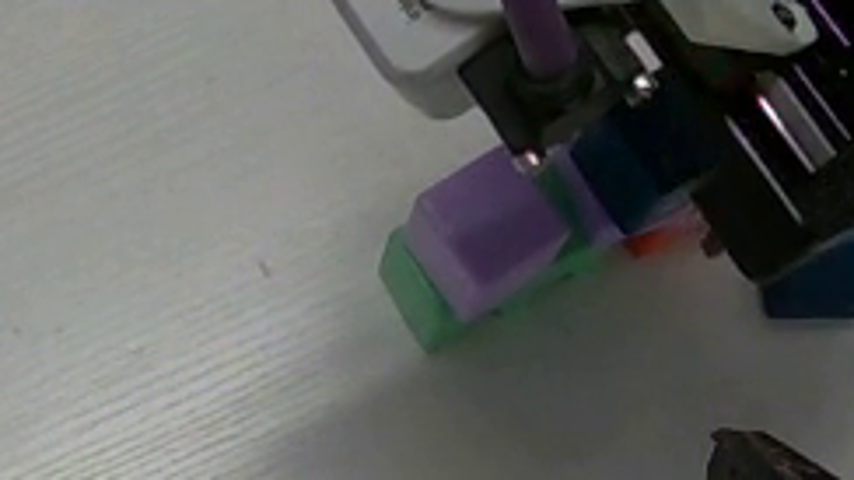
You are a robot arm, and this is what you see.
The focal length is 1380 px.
> Before I do anything, I need to know how wide the lilac cube at (488,229) is. Reply in plain English.
I'd put it at 36 millimetres.
> From the camera, how far is the lilac cube at (488,229)? Reply in plain English.
The camera is 350 millimetres from the lilac cube at (488,229).
> what's the real distance the blue block at (831,289) to the lilac cube at (488,229)
Reply in plain English.
Best guess: 121 millimetres.
